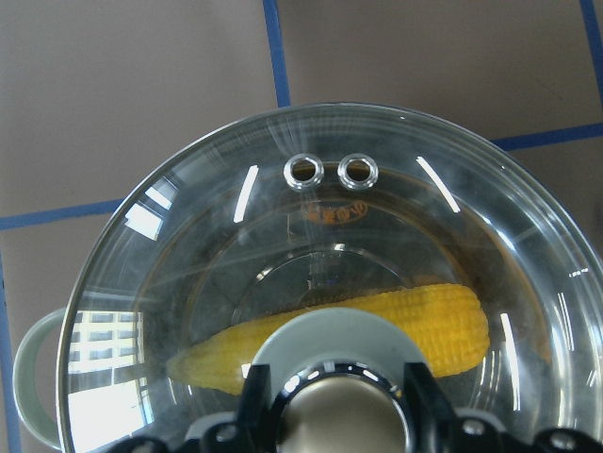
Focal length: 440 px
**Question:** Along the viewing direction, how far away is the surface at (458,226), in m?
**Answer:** 0.217 m

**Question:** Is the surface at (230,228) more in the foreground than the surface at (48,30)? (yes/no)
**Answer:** yes

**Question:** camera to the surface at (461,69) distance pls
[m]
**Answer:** 0.330 m

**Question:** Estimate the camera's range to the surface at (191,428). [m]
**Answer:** 0.105 m

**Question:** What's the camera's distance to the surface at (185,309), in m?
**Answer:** 0.232 m

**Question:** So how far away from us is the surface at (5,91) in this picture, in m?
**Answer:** 0.350 m

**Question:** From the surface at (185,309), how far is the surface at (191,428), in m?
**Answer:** 0.133 m

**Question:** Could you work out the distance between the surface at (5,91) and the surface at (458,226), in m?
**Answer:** 0.362 m

